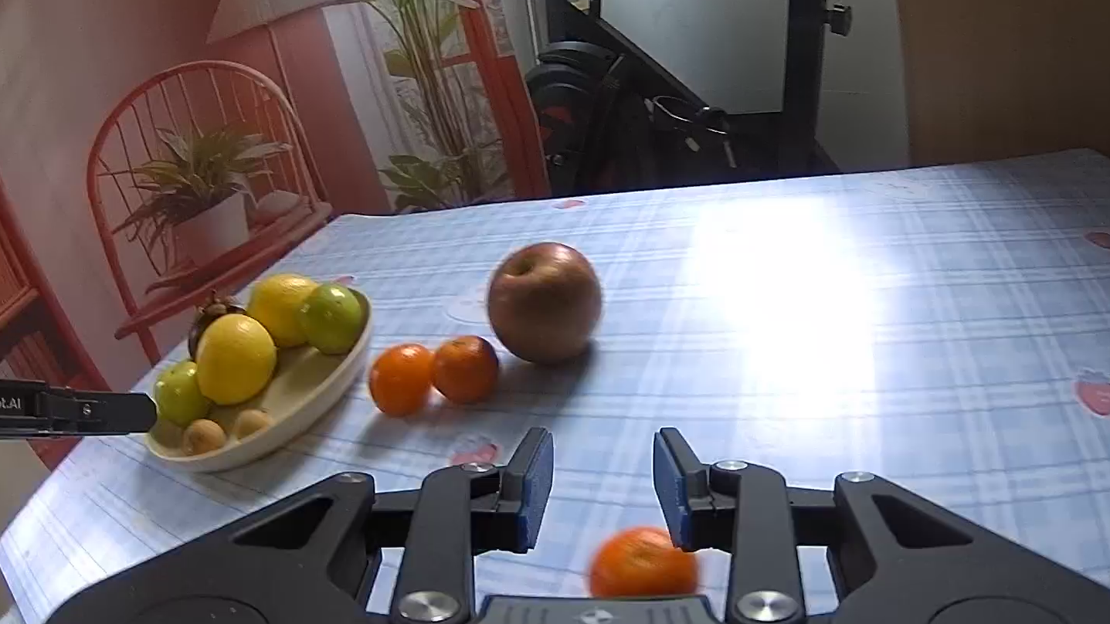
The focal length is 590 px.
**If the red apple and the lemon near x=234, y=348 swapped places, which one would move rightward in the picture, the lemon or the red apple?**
the lemon

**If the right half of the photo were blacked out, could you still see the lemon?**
yes

